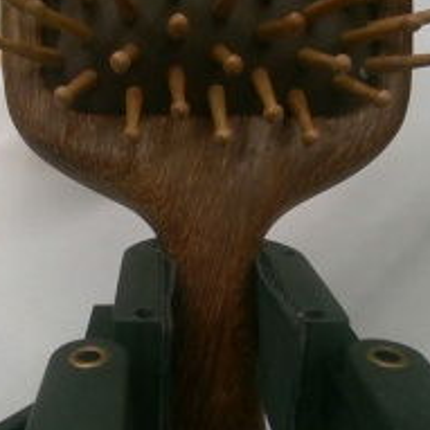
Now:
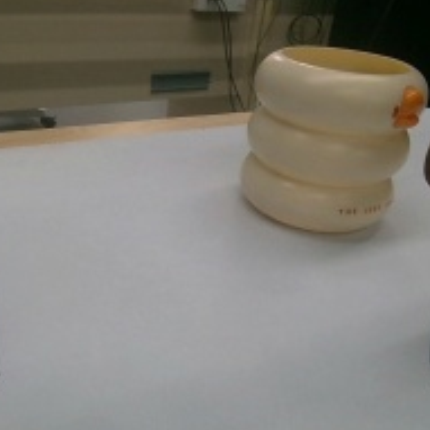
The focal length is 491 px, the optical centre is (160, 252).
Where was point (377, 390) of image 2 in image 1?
hidden
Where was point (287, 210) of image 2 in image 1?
hidden
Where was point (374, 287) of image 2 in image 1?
hidden
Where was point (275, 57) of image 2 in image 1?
out of view
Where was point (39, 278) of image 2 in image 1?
out of view
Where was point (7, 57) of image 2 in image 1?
out of view
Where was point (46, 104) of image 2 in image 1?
out of view
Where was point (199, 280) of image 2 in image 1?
out of view
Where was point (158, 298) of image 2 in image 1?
out of view
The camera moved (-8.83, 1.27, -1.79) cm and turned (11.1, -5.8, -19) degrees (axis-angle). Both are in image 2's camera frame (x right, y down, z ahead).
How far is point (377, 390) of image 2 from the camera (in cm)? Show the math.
Same point in image 1: hidden, so can't triangulate
Depth ≈ 20.4 cm
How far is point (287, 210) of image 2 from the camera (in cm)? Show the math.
Same point in image 1: hidden, so can't triangulate
Depth ≈ 30.8 cm
